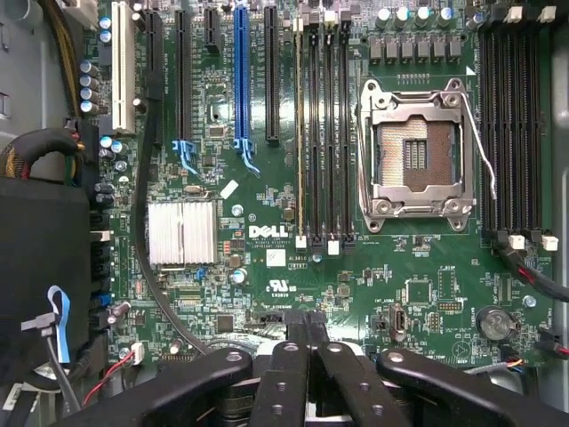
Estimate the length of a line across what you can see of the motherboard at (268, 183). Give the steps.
Physical span ~ 30.8 cm
Opposite edges: (100, 183), (549, 183)
Span in pixels = 549 - 100 = 449 px
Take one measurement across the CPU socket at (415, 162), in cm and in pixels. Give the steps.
Physical span ~ 8.4 cm
Opposite edges: (414, 92), (417, 217)
Span in pixels = sqrt((417 - 414)**2 + (217 - 92)**2) = 125 px
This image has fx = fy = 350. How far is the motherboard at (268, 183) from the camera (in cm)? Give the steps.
Depth = focal length * physical span / span in pixels = 350 * 30.8 / 449 = 24.0 cm
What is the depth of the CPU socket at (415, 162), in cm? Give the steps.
Depth = focal length * physical span / span in pixels = 350 * 8.4 / 125 = 23.5 cm
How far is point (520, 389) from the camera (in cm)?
25.1
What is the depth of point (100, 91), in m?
0.247
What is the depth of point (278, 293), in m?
0.242
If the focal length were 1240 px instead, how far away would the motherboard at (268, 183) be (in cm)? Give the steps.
Depth = focal length * physical span / span in pixels = 1240 * 30.8 / 449 = 85.1 cm
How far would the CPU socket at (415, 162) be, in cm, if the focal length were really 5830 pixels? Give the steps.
Depth = focal length * physical span / span in pixels = 5830 * 8.4 / 125 = 391.8 cm
